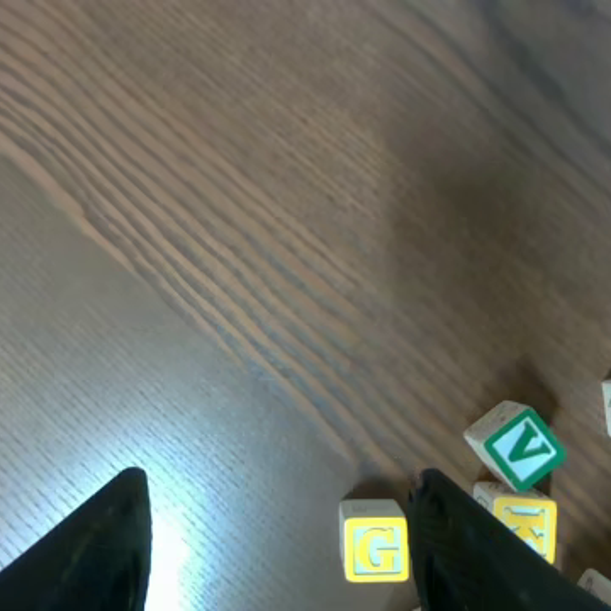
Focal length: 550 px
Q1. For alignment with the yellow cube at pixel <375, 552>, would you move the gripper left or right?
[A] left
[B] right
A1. [B]

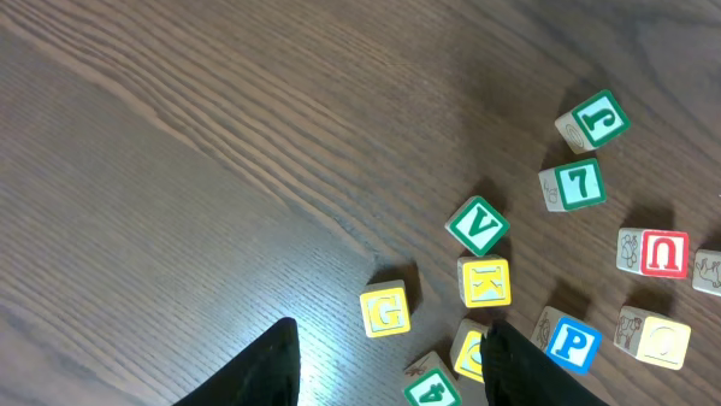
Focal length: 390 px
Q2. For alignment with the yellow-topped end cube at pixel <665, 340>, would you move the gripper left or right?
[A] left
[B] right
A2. [B]

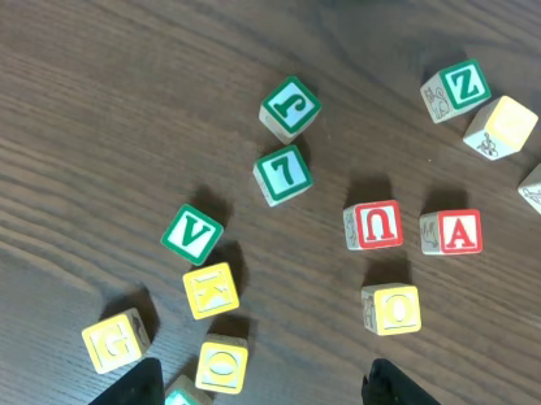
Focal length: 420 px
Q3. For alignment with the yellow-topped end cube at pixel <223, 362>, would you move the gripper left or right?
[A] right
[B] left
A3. [B]

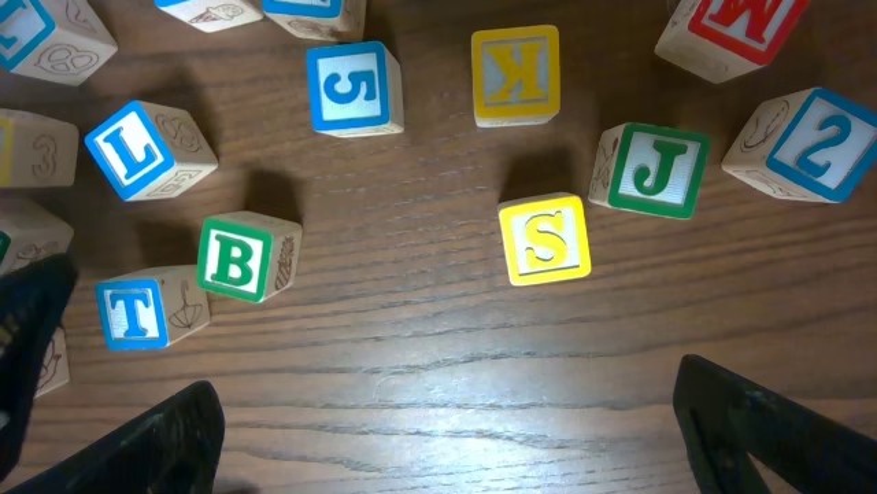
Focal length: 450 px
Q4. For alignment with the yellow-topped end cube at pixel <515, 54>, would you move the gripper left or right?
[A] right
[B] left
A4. [A]

